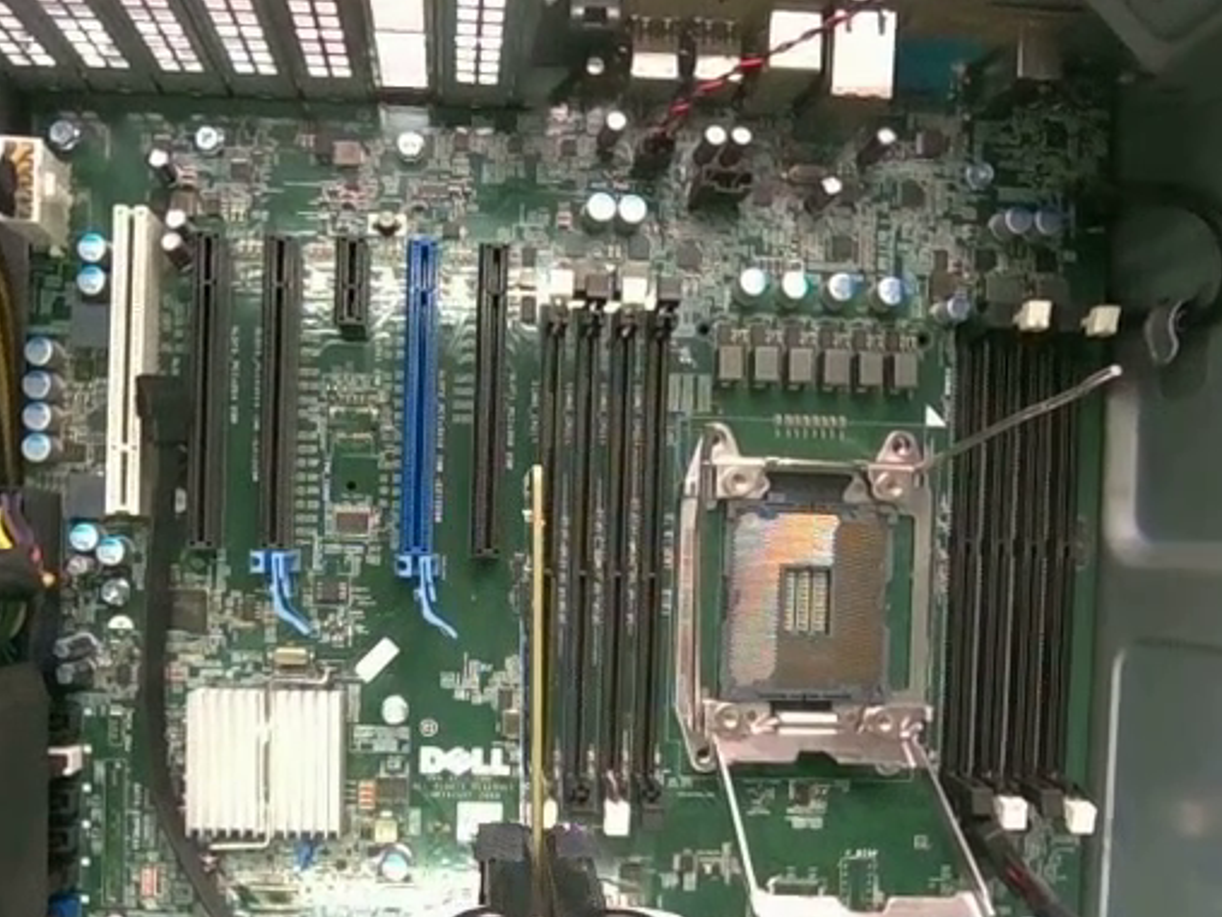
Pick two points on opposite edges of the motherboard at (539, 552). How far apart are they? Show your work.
Actual size ≈ 30.3 cm
Edges: (69, 556), (1086, 548)
Apparent size = √((1086 - 69)² + (556 - 548)²) = 1017 px
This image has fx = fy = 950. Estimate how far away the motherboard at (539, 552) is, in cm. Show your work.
Depth = focal length × actual size / apparent size = 950 × 30.3 / 1017 = 28.3 cm
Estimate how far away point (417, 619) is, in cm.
28.0
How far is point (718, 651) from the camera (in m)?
0.283
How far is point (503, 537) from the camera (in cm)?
28.1
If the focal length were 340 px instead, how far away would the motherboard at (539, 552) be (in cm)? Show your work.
Depth = focal length × actual size / apparent size = 340 × 30.3 / 1017 = 10.1 cm
